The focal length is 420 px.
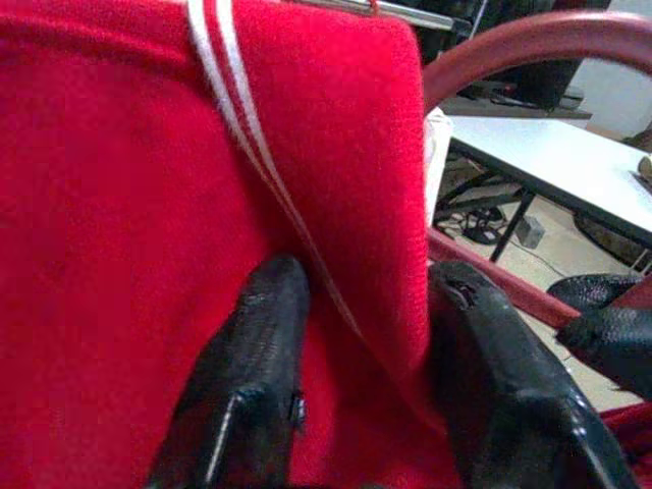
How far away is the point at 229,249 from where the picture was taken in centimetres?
9.9

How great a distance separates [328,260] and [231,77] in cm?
4.1

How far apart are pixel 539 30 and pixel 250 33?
52 mm

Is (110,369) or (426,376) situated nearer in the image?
(426,376)

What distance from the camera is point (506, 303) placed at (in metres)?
0.071

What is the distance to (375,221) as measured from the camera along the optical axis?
0.075 meters

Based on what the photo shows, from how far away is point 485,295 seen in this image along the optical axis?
7.3 centimetres

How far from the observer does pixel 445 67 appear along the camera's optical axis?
0.261 ft

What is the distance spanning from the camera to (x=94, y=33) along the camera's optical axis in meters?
0.083

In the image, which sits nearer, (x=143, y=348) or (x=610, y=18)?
(x=610, y=18)

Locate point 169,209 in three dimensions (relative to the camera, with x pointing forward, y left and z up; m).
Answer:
(0.095, 0.037, 0.008)

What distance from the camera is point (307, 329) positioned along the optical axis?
0.100 metres

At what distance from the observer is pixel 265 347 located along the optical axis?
65 millimetres

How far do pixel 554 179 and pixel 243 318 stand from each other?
0.754 metres

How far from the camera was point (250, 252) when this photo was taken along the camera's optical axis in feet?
0.326

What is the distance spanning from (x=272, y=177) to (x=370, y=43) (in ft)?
0.104

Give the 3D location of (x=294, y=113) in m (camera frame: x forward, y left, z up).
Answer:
(0.076, 0.006, 0.024)

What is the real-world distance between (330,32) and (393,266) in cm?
4.4

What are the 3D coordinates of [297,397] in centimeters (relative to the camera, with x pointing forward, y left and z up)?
(6.5, 0.5, -2.4)

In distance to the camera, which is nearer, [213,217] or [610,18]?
[610,18]
